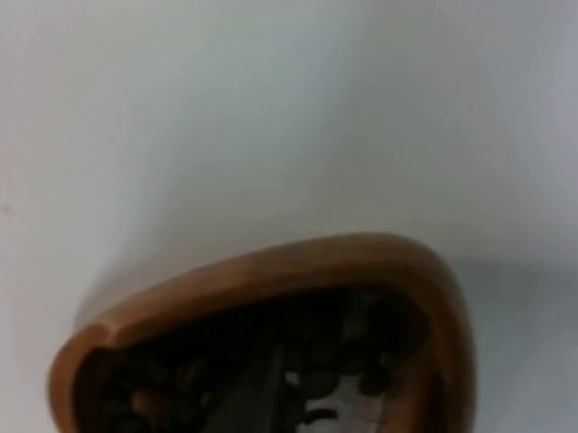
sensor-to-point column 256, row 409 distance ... 9cm.
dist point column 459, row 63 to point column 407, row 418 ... 9cm.
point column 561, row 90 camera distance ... 14cm.
